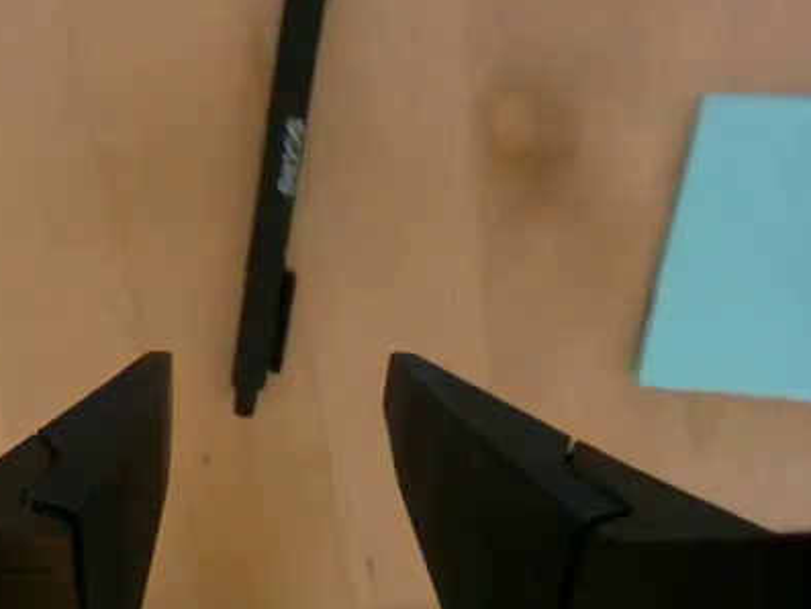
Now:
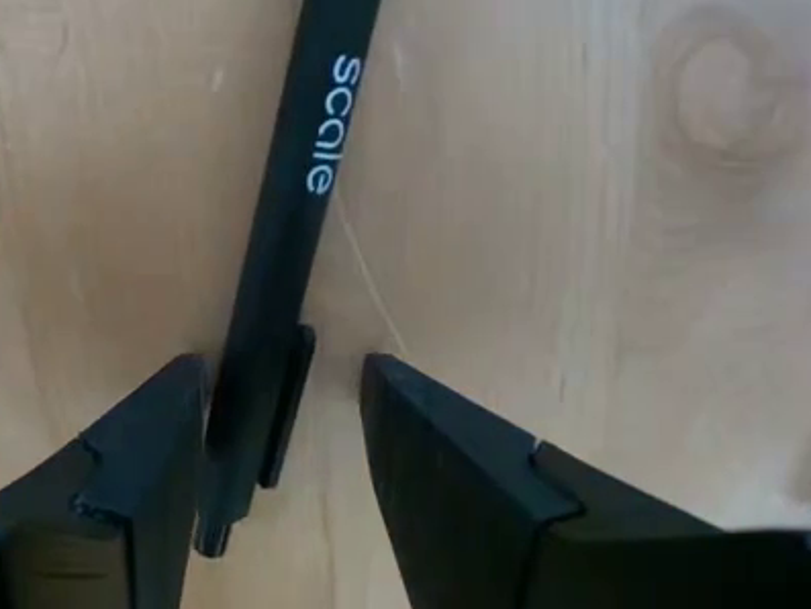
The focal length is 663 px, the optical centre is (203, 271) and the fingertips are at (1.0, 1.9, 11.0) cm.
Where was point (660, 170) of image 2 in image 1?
[490, 168]
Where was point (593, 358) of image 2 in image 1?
[469, 286]
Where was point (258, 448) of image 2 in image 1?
[267, 347]
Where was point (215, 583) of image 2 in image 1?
[248, 438]
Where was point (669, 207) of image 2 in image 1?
[499, 190]
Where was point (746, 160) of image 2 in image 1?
[540, 159]
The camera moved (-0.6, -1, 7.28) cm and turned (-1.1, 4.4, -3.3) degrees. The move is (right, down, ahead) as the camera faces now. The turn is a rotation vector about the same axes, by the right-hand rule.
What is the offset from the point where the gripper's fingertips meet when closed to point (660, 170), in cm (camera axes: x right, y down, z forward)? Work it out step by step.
Same point in image 1: (490, 168)
Lens distortion: small
Corrected for the turn = (490, 168) rotated by (1.1, -4.4, 3.3) degrees = (438, 173)
Disparity in x = 438 - 660 = -222 px
Pixels from centre = 438 - 203 = 235 px
Depth = (focal length × move right - pixels from centre × move ahead) / disparity = (663 × (-0.6) - 235 × 7.28) / (-222) = (-397.8 - 1710.8) / (-222) = -2108.6 / (-222) = 9.5 cm
Right of the camera = (x - centre x) × depth / focal length = (660 - 203) × 9.5 / 663 = 6.5 cm
Down from the camera = (y - centre y) × depth / focal length = (170 - 271) × 9.5 / 663 = -1.4 cm
Offset = (right, down, depth) - fingertips = (6.5, -1.4, 9.5) - (1.0, 1.9, 11.0) = (5.5, -3.3, -1.5) cm
Is that point where the fingertips would close? no
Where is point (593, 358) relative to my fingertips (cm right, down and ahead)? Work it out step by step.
Same point in image 1: (469, 286)
Lens distortion: small
Corrected for the turn = (469, 286) rotated by (1.1, -4.4, 3.3) degrees = (411, 286)
Disparity in x = 411 - 593 = -182 px
Pixels from centre = 411 - 203 = 208 px
Depth = (focal length × move right - pixels from centre × move ahead) / disparity = (663 × (-0.6) - 208 × 7.28) / (-182) = (-397.8 - 1514.24) / (-182) = -1912.04 / (-182) = 10.5 cm
Right of the camera = (x - centre x) × depth / focal length = (593 - 203) × 10.5 / 663 = 6.2 cm
Down from the camera = (y - centre y) × depth / focal length = (358 - 271) × 10.5 / 663 = 1.4 cm
Offset = (right, down, depth) - fingertips = (6.2, 1.4, 10.5) - (1.0, 1.9, 11.0) = (5.2, -0.5, -0.5) cm
Is that point where the fingertips would close? no
